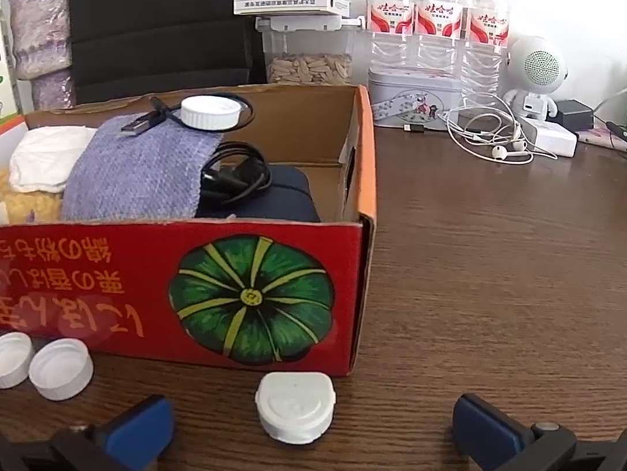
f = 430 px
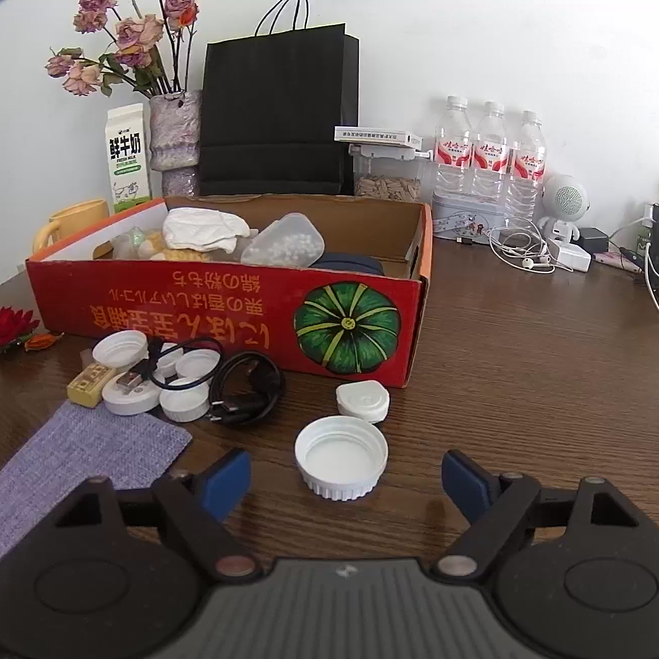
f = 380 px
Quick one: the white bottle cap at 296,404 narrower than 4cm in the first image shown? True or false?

True.

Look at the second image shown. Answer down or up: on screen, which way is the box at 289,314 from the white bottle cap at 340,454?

Up.

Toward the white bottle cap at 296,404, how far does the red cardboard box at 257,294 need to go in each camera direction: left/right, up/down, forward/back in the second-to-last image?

1.3cm right, 3.8cm down, 0.2cm forward.

